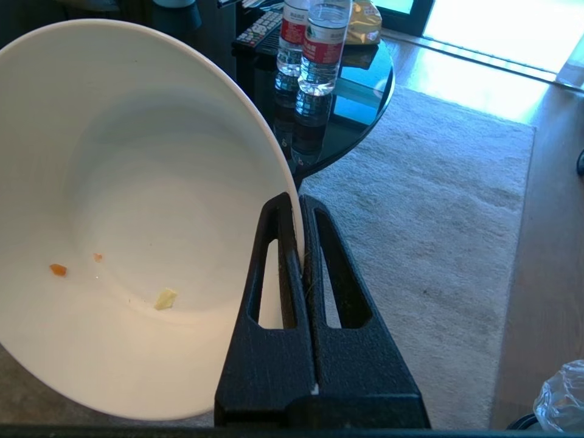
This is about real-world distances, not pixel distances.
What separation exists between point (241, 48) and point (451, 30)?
1.612 metres

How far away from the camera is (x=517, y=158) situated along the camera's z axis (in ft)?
4.471

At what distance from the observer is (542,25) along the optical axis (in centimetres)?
203.5

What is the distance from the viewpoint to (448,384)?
0.832 meters

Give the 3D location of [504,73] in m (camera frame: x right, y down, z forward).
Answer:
(0.897, -0.619, 1.733)

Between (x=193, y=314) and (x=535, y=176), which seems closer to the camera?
(x=193, y=314)

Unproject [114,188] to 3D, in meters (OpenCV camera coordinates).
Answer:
(-0.076, -0.013, 0.161)

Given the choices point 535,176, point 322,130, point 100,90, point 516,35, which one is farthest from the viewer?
point 516,35

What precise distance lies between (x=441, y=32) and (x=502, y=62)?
33.2cm

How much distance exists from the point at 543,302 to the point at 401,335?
39.6 centimetres

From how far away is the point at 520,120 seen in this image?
1.518 m

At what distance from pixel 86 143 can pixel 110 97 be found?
25 mm

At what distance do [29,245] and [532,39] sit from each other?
2401 millimetres

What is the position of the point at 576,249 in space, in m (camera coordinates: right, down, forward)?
(0.779, 0.085, 1.135)

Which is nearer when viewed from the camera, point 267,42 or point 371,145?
point 267,42

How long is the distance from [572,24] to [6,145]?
8.453 feet

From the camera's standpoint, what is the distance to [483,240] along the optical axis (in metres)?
1.115

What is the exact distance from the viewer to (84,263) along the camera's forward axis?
16.4 centimetres

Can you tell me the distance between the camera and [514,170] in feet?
4.327

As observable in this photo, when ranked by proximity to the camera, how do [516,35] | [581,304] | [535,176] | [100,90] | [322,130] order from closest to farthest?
[100,90]
[322,130]
[581,304]
[535,176]
[516,35]

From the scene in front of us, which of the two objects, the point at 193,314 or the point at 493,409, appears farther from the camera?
the point at 493,409

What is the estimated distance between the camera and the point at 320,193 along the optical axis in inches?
45.96

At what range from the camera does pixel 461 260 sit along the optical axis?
3.485 ft
